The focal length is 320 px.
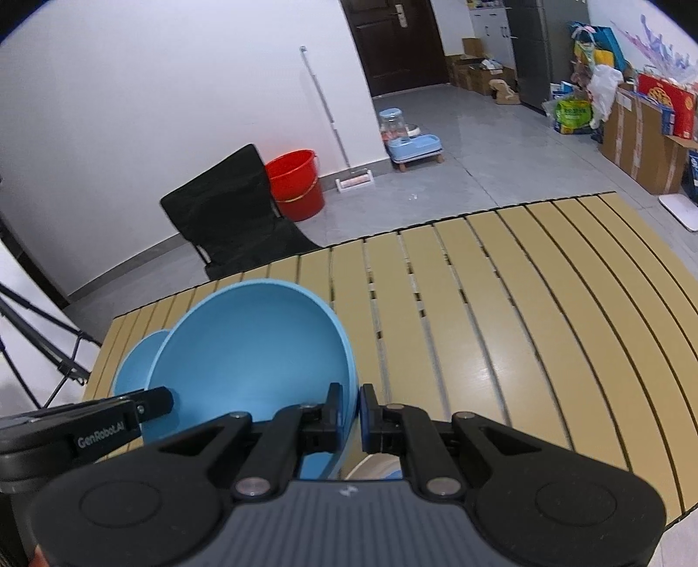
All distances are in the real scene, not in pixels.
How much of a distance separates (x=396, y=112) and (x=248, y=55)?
84.2 cm

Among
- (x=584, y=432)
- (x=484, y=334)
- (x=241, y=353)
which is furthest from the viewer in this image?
(x=484, y=334)

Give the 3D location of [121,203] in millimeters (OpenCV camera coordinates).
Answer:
(-1506, -745, 1649)

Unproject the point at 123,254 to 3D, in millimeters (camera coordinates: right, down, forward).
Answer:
(-1686, -457, 1960)

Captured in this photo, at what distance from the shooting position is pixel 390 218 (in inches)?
56.97

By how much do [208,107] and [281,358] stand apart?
1735 mm

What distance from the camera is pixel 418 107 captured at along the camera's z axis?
8.332ft

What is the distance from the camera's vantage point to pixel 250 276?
576 millimetres

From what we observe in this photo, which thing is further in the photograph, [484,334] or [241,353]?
[484,334]

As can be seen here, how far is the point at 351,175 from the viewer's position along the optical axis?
5.592 ft

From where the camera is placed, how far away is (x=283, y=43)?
3.697ft

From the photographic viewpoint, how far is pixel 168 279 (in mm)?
1748

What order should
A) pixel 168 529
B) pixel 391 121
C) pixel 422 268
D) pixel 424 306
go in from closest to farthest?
pixel 168 529, pixel 424 306, pixel 422 268, pixel 391 121

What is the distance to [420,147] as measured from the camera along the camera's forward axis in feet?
5.254

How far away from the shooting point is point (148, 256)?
1.998 metres

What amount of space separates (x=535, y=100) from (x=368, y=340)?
2.767 meters

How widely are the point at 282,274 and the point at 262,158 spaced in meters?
1.368

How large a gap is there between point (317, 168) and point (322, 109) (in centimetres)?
32.7

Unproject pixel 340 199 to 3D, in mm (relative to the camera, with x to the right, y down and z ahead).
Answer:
(-56, -634, 1687)

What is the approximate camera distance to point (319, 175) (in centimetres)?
171.4

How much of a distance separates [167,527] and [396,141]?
1.902 m

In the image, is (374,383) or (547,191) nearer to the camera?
(374,383)

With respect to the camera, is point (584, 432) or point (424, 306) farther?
point (424, 306)
